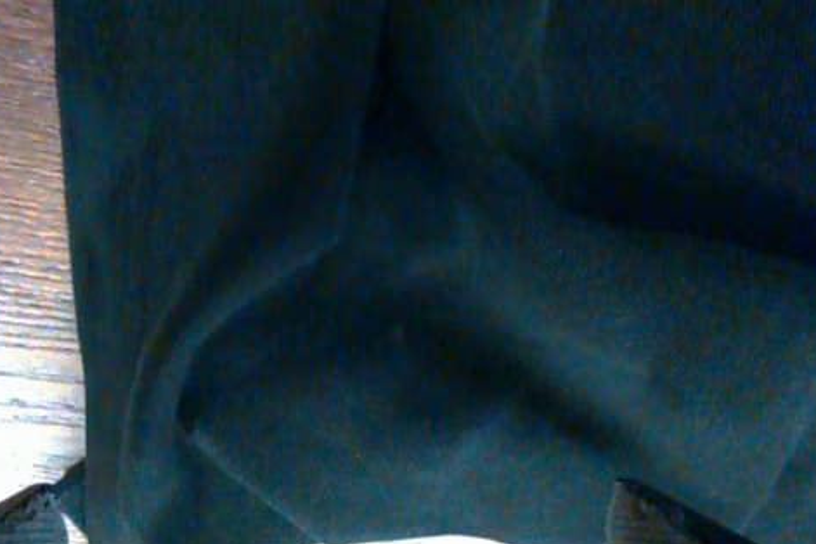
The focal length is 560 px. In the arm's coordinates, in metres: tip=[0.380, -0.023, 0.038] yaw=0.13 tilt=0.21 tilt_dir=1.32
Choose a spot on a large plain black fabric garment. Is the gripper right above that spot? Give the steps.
Large plain black fabric garment: pixel (482, 233)
Going straight down, the gripper lands at: (321, 402)
Error right in the image ≈ 0.039 m
Error up in the image ≈ 0.041 m
Image right, in the arm's axes = (cos(yaw), sin(yaw)) = (cos(0.13), sin(0.13)) = (0.992, 0.130)
Image up, in the arm's axes = (-sin(yaw), cos(yaw)) = (-0.130, 0.992)
Move = error right × image right + error up × image up = 0.039 × (0.992, 0.130) + 0.041 × (-0.130, 0.992) = (0.033, 0.046) m
New position = tip + move = (0.380, -0.023) + (0.033, 0.046) = (0.413, 0.023) m
Distance to move = √(0.033² + 0.046²) = 0.057 m
Lined up (within 0.02 m)? 0.057 ≥ 0.02, so no
